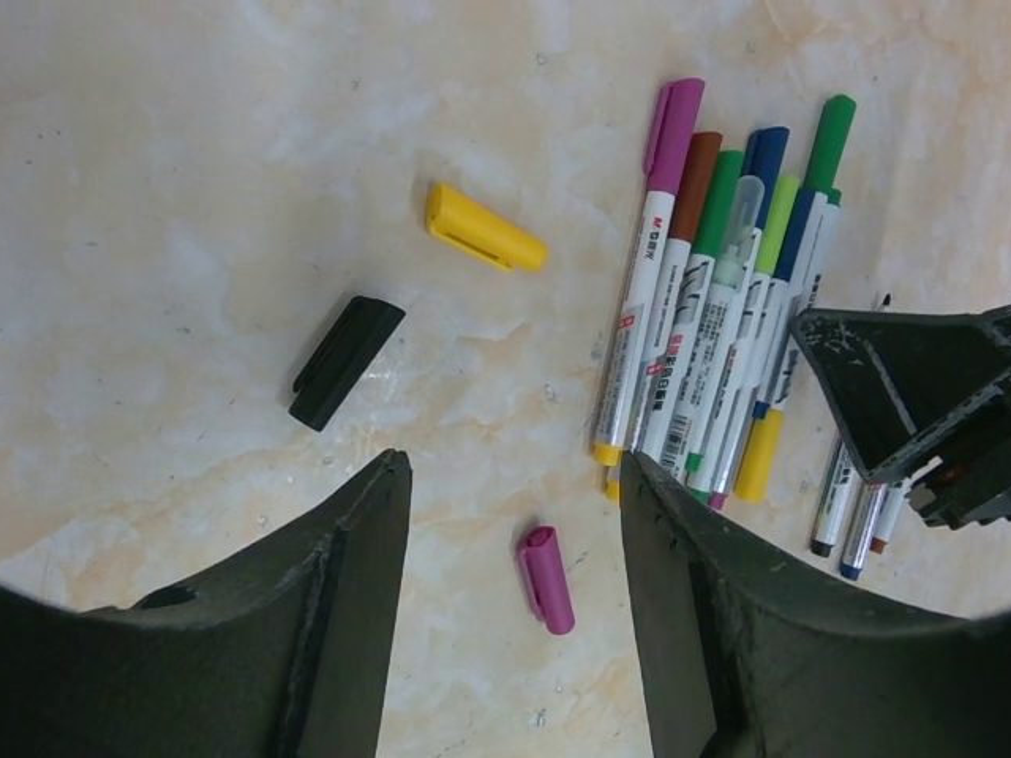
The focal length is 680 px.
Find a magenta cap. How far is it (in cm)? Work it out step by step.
Location: (681, 93)
Edges: (657, 190), (684, 80)
Span in pixels = sqrt((684 - 657)^2 + (190 - 80)^2) = 113 px
True span: about 3.9 cm
Distance = focal length * true span / span in pixels = 680 * 3.9 / 113 = 23.5 cm
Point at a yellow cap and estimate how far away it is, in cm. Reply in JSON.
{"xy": [466, 225], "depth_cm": 20.1}
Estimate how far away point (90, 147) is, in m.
0.158
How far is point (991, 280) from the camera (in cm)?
40.4
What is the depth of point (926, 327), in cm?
23.6
